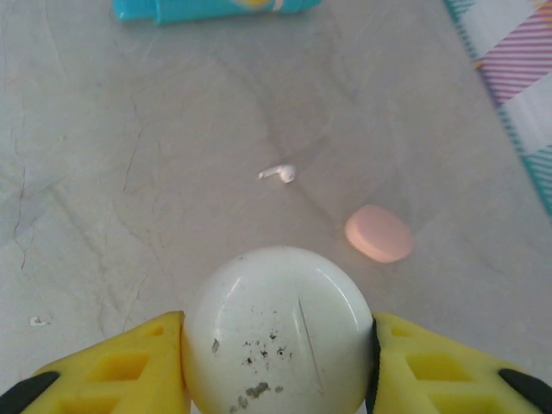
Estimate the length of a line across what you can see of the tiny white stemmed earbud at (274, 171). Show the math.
Real size: about 2.9 cm
Edges: (264, 169), (295, 175)
Apparent size = sqrt((295 - 264)^2 + (175 - 169)^2) = 32 px
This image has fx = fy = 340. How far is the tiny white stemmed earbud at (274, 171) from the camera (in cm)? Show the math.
Distance = focal length * real size / apparent size = 340 * 2.9 / 32 = 30.8 cm
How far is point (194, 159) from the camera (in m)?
0.29
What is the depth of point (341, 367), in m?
0.08
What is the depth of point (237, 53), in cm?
35.7
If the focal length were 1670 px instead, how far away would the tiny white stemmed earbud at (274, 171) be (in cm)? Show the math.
Distance = focal length * real size / apparent size = 1670 * 2.9 / 32 = 151.3 cm
